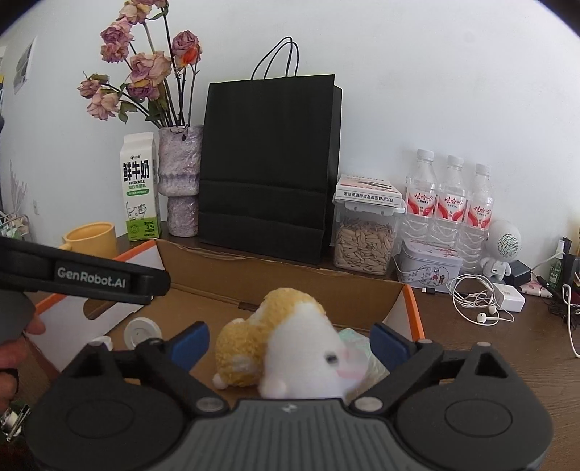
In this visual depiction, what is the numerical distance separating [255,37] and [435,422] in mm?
683

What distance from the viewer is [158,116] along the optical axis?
46.2cm

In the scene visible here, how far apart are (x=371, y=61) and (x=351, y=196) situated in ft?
1.03

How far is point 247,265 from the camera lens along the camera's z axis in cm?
31.3

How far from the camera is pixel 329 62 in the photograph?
0.43m

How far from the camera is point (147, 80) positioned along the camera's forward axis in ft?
1.15

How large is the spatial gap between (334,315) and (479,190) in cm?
37.5

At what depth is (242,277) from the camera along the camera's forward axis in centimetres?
32.1

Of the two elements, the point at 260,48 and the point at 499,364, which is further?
the point at 260,48

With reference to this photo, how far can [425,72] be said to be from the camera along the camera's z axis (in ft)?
1.26

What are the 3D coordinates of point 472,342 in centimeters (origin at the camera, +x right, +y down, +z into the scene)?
(23.7, 10.5, 28.2)

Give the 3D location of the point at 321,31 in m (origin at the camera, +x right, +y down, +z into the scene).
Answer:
(0.064, -0.482, 0.408)

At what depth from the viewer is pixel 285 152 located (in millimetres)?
426

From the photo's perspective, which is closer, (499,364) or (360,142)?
(499,364)

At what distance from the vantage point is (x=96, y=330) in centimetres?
23.5

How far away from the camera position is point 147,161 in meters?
0.47

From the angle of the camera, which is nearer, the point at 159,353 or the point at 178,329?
the point at 159,353

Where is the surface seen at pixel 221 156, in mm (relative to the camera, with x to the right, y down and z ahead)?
(-130, -197, 466)

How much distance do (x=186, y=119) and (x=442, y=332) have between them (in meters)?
0.61

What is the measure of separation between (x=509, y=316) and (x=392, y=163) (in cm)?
35.9

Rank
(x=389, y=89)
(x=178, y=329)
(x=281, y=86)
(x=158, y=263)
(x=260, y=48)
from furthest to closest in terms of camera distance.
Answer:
(x=260, y=48)
(x=389, y=89)
(x=281, y=86)
(x=158, y=263)
(x=178, y=329)

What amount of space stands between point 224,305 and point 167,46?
0.69 m

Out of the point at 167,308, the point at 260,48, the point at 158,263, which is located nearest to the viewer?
the point at 167,308
